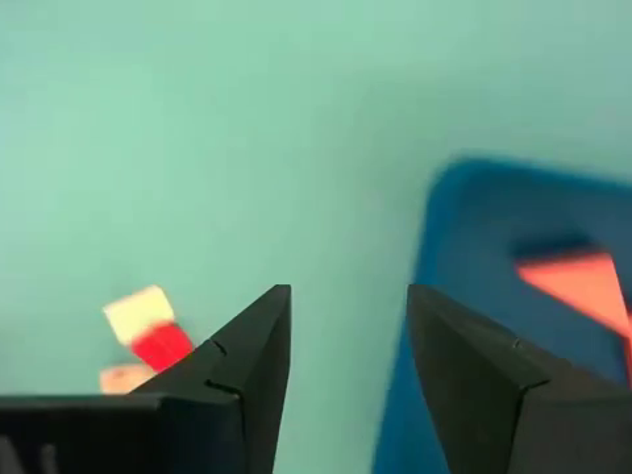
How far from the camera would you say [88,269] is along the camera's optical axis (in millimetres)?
360

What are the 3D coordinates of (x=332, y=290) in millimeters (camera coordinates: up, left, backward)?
(-36, -11, -287)

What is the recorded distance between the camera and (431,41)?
0.225 meters

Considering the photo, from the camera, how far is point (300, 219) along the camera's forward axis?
11.04 inches

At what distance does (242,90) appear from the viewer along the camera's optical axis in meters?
0.269

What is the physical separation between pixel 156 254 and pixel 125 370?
4.04 inches

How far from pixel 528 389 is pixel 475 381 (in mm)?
14

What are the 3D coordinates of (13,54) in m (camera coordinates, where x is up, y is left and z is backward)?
(0.140, 0.232, -0.325)

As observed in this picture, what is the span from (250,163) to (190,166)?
0.157 feet

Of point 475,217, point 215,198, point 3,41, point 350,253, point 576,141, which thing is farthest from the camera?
point 3,41

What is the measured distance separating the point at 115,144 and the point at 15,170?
114 mm

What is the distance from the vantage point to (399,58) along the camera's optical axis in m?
0.233

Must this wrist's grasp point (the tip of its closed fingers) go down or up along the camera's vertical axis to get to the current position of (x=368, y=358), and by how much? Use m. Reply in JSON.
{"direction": "down", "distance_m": 0.065}

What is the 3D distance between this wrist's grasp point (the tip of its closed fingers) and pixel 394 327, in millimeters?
179

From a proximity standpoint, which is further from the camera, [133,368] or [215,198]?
[133,368]

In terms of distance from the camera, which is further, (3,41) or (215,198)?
(3,41)

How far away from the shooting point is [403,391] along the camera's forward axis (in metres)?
0.283

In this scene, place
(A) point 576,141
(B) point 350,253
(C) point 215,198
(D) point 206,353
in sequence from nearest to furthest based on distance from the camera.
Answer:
1. (D) point 206,353
2. (A) point 576,141
3. (B) point 350,253
4. (C) point 215,198

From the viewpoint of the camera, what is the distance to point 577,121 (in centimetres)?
21.2

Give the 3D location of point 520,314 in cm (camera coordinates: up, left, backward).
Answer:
(-4.5, -11.9, -24.8)

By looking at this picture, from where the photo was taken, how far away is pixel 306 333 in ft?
0.996

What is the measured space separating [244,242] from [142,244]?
0.296 ft

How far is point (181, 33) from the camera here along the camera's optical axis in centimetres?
27.3

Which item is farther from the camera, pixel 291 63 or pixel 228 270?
pixel 228 270

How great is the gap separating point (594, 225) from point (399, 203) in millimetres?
103

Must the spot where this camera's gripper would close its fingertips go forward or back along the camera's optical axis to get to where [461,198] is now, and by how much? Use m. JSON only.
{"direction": "forward", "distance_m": 0.133}

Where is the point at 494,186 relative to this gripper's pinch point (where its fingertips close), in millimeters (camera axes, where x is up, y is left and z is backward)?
(46, -87, -125)
